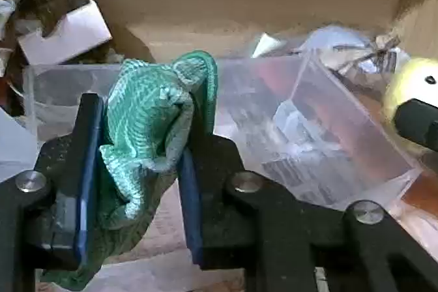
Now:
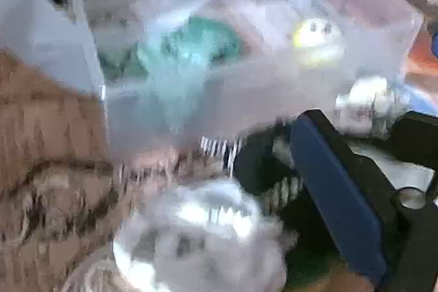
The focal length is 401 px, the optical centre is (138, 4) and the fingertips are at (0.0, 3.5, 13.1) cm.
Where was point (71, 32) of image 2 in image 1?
[26, 151]
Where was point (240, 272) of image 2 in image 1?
out of view
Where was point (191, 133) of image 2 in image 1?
out of view
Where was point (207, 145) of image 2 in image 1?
out of view
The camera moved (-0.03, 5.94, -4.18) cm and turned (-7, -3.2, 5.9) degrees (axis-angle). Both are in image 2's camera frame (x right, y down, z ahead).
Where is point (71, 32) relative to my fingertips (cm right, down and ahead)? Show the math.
Match in image 1: (26, 151)
Lens distortion: too large to triangulate
Estimated depth ≈ 34.9 cm
Right of the camera ≈ -6.0 cm
Down from the camera ≈ 2.5 cm
From the fingertips = (right, down, depth) − fingertips = (-6.0, 2.5, 34.9) − (0.0, 3.5, 13.1) = (-6.0, -1.0, 21.8) cm
Would closing now pinch that exact spot? no
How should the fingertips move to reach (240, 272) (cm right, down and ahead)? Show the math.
Match in image 1: out of view, so can't triangulate
Estimated depth ≈ 13.1 cm
Right of the camera ≈ 4.1 cm
Down from the camera ≈ 10.8 cm
From the fingertips = (right, down, depth) − fingertips = (4.1, 10.8, 13.1) − (0.0, 3.5, 13.1) = (4.1, 7.3, 0.0) cm
Would closing now pinch that exact spot? no
